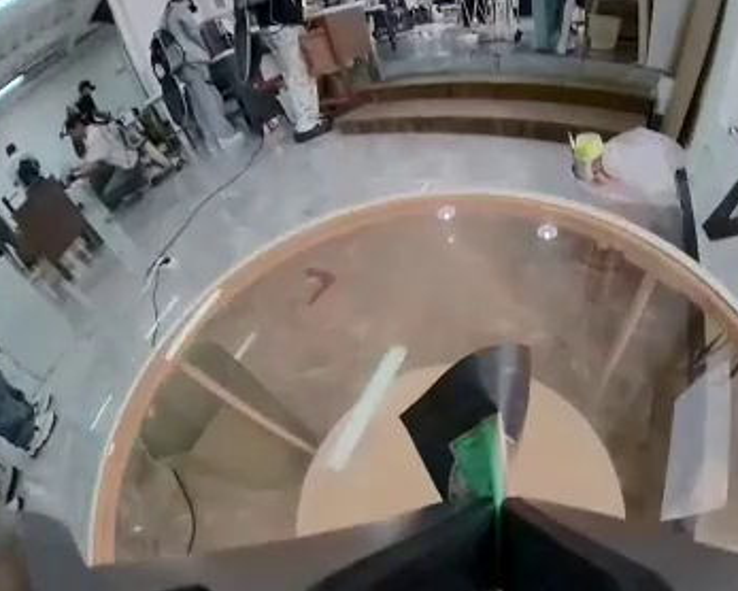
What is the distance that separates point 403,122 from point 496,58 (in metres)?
0.807

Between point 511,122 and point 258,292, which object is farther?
point 511,122

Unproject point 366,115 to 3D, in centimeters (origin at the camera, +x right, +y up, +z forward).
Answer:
(-7.1, 113.3, 202.7)

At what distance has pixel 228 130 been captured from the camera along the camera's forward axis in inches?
125.32

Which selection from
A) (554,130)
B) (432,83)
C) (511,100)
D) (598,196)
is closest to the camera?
(598,196)

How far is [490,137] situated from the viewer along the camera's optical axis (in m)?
1.520

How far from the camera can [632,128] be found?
3.542 ft

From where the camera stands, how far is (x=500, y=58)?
178.0cm

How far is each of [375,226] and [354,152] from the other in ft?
5.371

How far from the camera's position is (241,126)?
11.304 ft

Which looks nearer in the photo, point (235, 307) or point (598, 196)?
point (235, 307)

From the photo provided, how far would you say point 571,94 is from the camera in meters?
1.380

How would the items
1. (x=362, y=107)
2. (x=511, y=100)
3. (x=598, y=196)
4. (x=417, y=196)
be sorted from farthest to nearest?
(x=362, y=107) > (x=511, y=100) > (x=598, y=196) > (x=417, y=196)

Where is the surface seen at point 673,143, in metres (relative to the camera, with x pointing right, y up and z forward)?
(0.712, 0.436, 0.543)

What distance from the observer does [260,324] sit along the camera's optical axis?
0.391 meters

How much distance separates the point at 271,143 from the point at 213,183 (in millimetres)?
554

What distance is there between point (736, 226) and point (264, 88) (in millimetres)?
2938

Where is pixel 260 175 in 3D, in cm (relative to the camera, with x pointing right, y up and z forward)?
(-69.9, 74.2, 210.2)

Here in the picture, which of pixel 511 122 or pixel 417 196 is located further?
pixel 511 122

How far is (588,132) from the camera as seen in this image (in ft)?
3.939

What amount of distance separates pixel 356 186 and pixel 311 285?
1.210 meters

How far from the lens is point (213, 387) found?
1.215ft

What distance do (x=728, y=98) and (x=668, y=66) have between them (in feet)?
3.899
